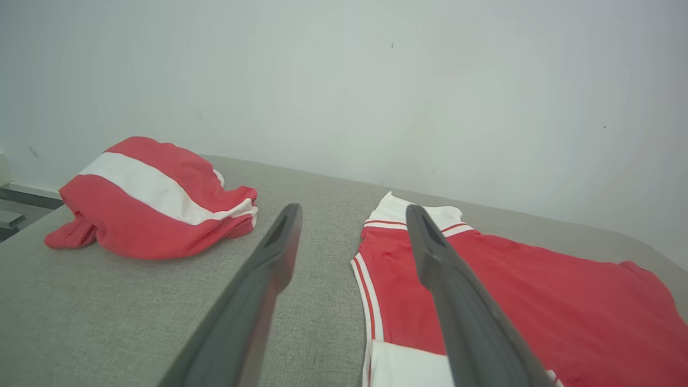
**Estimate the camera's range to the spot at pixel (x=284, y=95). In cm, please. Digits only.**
58.6

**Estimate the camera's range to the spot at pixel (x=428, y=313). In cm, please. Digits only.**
23.5

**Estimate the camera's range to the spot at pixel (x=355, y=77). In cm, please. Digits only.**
57.1

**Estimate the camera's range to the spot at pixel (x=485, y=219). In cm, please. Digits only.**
44.0

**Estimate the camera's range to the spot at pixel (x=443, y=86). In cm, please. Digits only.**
57.9

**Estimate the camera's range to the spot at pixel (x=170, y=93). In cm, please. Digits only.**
58.1

